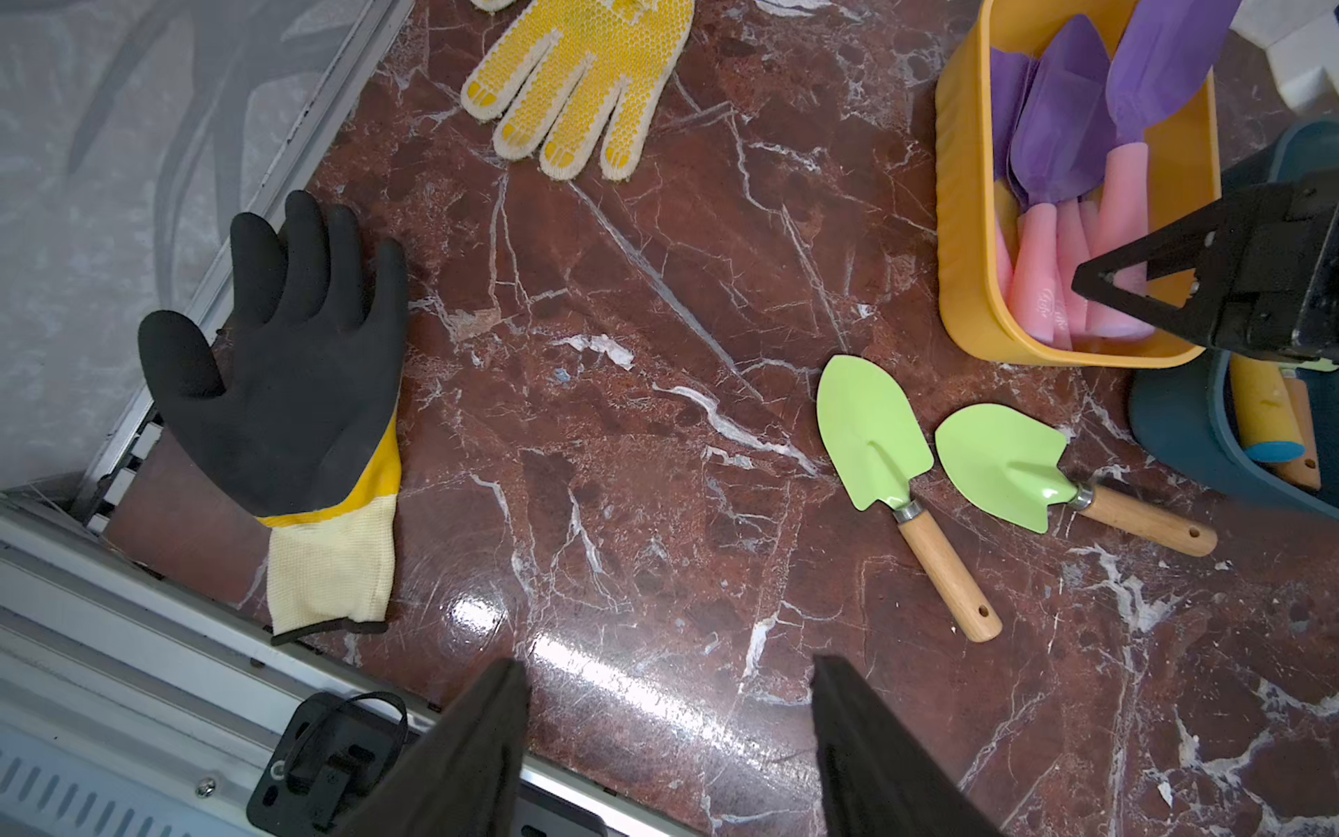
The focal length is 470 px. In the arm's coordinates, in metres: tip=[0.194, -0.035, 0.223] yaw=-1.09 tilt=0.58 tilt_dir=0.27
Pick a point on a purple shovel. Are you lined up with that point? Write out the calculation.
Purple shovel: pixel (1174, 39)
Where the gripper would land: (622, 531)
Gap right in the picture ≈ 0.301 m
Gap up in the picture ≈ 0.260 m
Picture right, in the arm's axes = (cos(yaw), sin(yaw)) = (cos(-1.09), sin(-1.09)) = (0.462, -0.887)
Picture up, in the arm's axes = (-sin(yaw), cos(yaw)) = (0.887, 0.462)
Move = gap right × picture right + gap up × picture up = 0.301 × (0.462, -0.887) + 0.260 × (0.887, 0.462) = (0.370, -0.147) m
Goal = tip + move = (0.194, -0.035) + (0.370, -0.147) = (0.564, -0.182) m
Distance to move = √(0.370² + (-0.147)²) = 0.398 m
Lined up (within 0.02 m)? 0.398 ≥ 0.02, so no
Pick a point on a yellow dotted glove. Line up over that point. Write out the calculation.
Yellow dotted glove: pixel (602, 50)
Where the gripper would land: (622, 531)
Gap right in the picture ≈ -0.015 m
Gap up in the picture ≈ 0.311 m
Picture right, in the arm's axes = (cos(yaw), sin(yaw)) = (cos(-1.09), sin(-1.09)) = (0.462, -0.887)
Picture up, in the arm's axes = (-sin(yaw), cos(yaw)) = (0.887, 0.462)
Move = gap right × picture right + gap up × picture up = -0.015 × (0.462, -0.887) + 0.311 × (0.887, 0.462) = (0.269, 0.157) m
Goal = tip + move = (0.194, -0.035) + (0.269, 0.157) = (0.463, 0.122) m
Distance to move = √(0.269² + 0.157²) = 0.311 m
Lined up before the move (within 0.02 m)? 0.311 ≥ 0.02, so no
